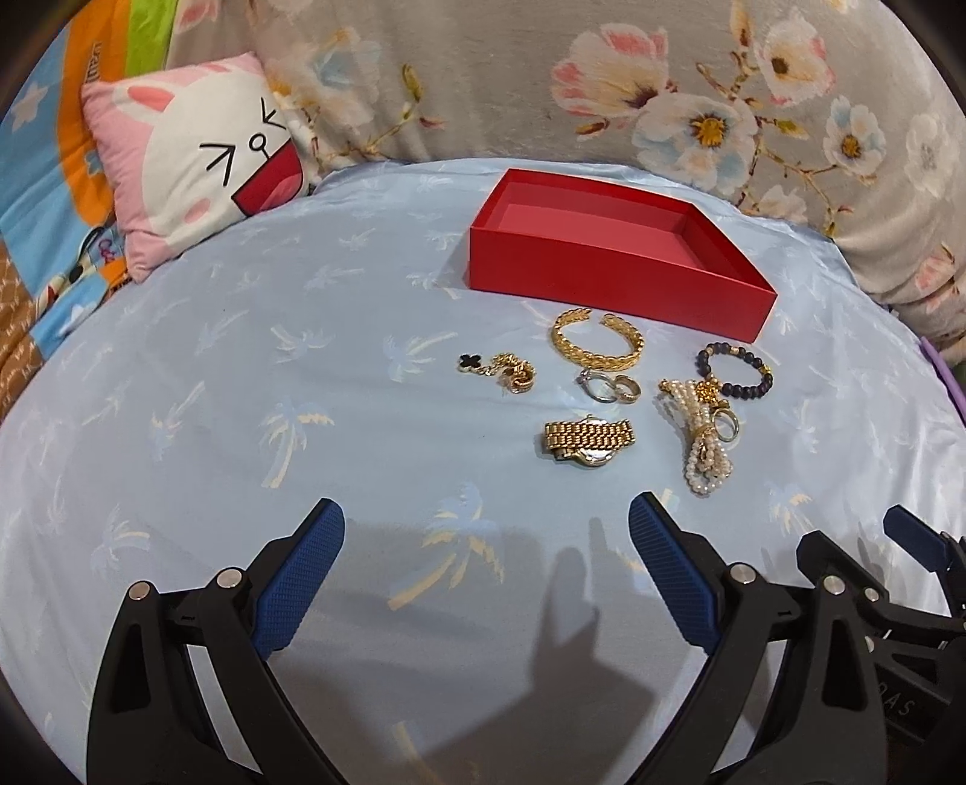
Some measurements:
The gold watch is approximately 24 mm in width.
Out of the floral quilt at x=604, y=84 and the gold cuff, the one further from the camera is the floral quilt.
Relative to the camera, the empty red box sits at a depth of 228 mm.
